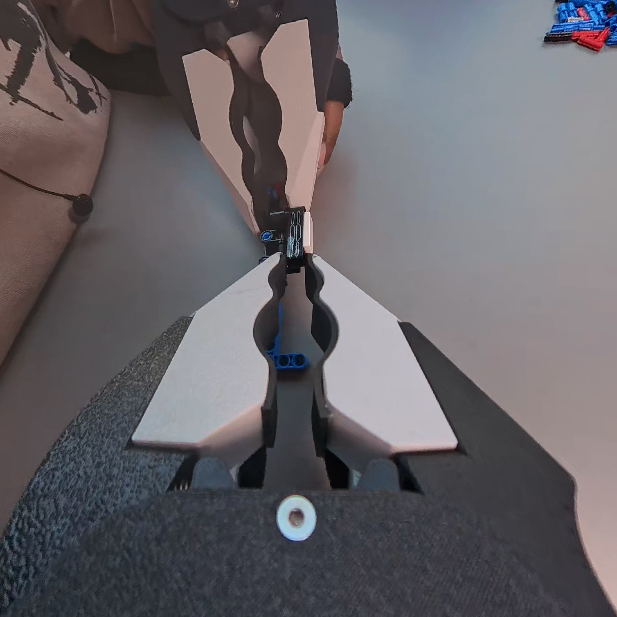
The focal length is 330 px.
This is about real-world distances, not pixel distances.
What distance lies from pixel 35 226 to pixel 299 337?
182 millimetres

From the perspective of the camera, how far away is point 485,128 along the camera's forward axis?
208mm

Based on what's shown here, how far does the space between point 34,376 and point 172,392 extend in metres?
0.179

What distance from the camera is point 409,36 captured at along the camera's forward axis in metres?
0.255

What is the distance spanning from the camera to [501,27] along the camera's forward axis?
0.791 feet

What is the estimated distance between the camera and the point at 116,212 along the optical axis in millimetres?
234

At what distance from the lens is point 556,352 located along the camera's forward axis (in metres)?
0.155

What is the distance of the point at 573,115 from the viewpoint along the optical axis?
0.659 feet

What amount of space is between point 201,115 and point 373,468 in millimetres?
180

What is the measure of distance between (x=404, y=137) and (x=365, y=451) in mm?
212

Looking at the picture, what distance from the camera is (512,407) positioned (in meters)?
0.150

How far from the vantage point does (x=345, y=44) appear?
0.869ft

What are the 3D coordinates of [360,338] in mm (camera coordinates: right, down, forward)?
(14, 8, 90)

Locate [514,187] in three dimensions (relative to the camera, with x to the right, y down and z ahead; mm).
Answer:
(118, -70, 189)

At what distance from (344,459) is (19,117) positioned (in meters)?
0.266

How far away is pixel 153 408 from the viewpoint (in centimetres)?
7.0

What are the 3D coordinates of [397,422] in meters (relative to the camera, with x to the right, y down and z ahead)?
(0.018, 0.023, 0.070)

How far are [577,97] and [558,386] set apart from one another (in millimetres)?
187
